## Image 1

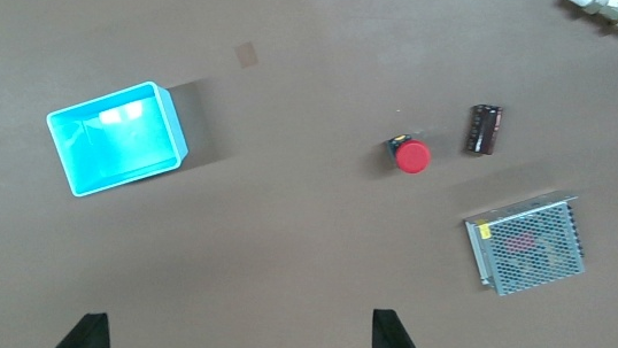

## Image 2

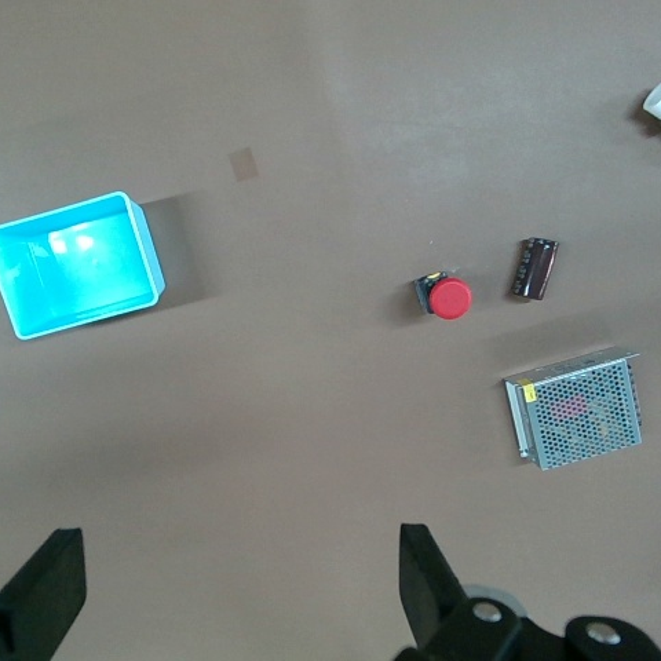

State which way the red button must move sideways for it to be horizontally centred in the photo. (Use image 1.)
left

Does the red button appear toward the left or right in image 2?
right

